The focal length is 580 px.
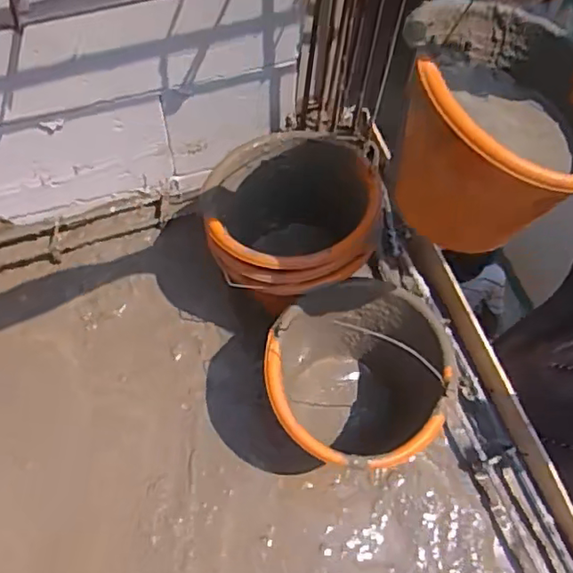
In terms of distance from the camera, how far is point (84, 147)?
88.2 centimetres

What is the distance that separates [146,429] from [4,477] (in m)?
0.201

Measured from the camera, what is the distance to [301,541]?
792mm

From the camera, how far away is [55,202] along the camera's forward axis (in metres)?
0.952

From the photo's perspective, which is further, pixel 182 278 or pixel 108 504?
pixel 182 278

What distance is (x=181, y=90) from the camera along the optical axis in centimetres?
84.3

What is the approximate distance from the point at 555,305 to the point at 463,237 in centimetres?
46.1

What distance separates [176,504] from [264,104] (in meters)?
0.616

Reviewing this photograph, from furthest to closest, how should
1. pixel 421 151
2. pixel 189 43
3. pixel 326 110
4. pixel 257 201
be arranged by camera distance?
1. pixel 326 110
2. pixel 257 201
3. pixel 189 43
4. pixel 421 151

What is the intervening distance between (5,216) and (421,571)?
2.716 feet

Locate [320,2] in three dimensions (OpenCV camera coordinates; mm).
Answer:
(52, -429, 873)

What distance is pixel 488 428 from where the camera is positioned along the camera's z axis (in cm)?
89.1

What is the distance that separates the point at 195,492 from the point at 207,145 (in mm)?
548

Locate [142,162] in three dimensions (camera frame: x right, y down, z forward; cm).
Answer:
(-23.5, -20.3, 94.8)

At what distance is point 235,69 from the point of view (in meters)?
0.846

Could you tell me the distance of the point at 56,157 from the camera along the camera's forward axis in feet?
2.871

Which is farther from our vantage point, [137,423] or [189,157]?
[189,157]

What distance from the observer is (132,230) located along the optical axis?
97.4 centimetres

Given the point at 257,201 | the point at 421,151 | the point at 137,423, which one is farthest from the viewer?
the point at 257,201

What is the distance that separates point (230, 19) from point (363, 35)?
9.66 inches

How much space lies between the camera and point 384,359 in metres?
0.876

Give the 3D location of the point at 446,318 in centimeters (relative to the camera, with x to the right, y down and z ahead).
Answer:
(26.4, 5.4, 95.5)

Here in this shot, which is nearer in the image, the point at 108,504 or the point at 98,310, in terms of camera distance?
the point at 108,504
